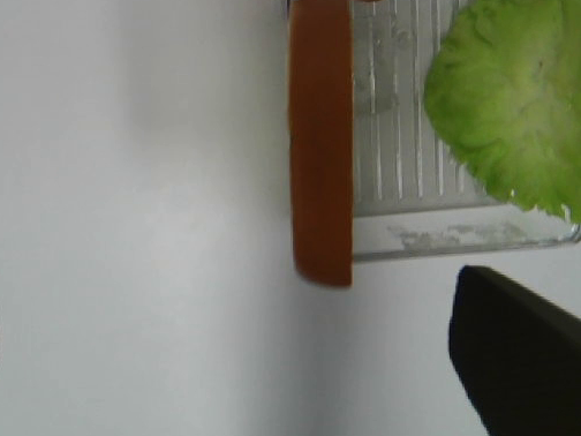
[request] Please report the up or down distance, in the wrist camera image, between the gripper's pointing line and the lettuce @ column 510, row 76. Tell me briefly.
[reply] Move 1.0 centimetres up.
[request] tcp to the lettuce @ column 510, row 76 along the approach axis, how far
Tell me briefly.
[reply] 18.1 centimetres forward.
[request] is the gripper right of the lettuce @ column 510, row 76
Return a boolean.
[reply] False
